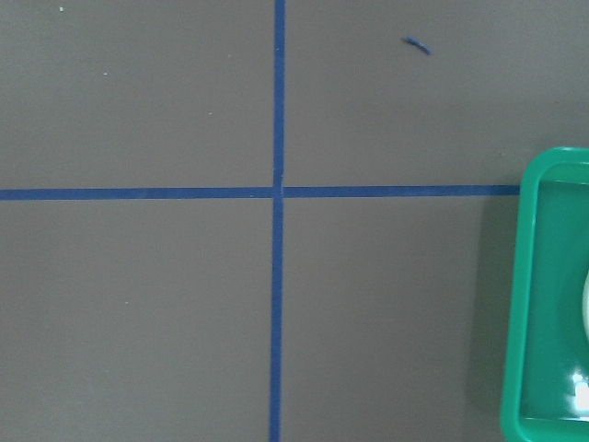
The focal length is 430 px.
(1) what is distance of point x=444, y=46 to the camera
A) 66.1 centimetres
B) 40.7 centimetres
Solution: B) 40.7 centimetres
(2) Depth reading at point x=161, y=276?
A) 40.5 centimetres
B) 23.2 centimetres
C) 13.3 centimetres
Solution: A) 40.5 centimetres
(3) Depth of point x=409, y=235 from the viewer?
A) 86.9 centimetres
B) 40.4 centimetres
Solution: B) 40.4 centimetres
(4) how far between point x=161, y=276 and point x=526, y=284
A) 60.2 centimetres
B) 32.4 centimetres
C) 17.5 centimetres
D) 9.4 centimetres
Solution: B) 32.4 centimetres
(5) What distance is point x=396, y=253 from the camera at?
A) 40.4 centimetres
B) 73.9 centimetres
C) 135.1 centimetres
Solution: A) 40.4 centimetres
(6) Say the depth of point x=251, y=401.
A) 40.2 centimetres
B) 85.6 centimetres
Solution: A) 40.2 centimetres
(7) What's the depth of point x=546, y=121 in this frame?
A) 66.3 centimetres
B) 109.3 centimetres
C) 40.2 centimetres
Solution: C) 40.2 centimetres
